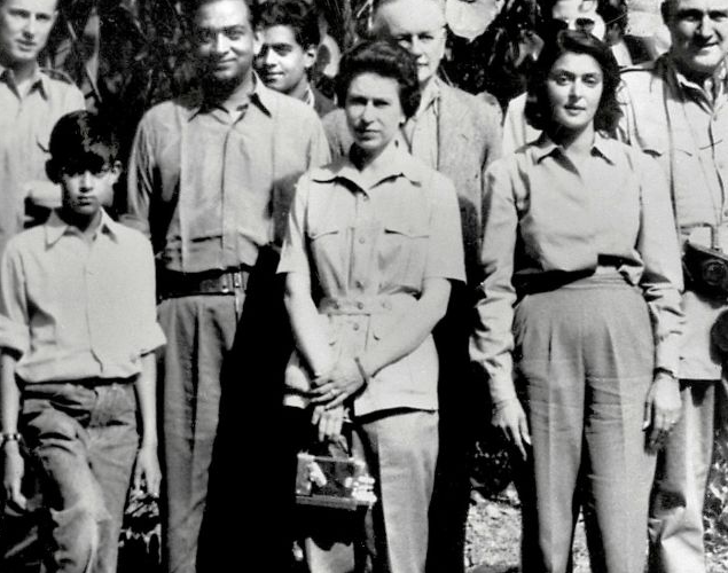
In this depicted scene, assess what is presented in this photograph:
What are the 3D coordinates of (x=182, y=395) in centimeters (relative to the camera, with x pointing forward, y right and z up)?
(519, -44, -26)

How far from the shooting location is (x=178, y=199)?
5197 millimetres

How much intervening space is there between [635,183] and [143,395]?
1255 millimetres

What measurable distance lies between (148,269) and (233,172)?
410mm

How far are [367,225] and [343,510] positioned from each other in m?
0.65

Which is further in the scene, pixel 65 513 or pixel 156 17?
pixel 156 17

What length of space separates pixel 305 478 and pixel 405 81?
946 mm

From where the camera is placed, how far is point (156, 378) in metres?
5.22

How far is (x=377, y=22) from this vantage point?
17.4 ft

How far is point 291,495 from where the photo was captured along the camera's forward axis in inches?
209

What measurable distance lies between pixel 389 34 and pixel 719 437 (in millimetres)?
1282

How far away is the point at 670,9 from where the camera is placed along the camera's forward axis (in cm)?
527

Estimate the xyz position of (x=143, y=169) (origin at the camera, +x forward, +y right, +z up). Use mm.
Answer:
(5258, -541, 289)

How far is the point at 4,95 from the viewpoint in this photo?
514 cm

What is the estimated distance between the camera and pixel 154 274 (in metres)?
5.07

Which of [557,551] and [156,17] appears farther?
[156,17]

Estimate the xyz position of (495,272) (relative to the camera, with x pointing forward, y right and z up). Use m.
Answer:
(4.97, 0.31, 0.03)

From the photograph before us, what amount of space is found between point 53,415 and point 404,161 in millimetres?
987

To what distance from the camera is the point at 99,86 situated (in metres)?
6.29

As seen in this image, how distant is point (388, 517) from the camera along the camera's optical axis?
16.0ft

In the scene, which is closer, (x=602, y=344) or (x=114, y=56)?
(x=602, y=344)
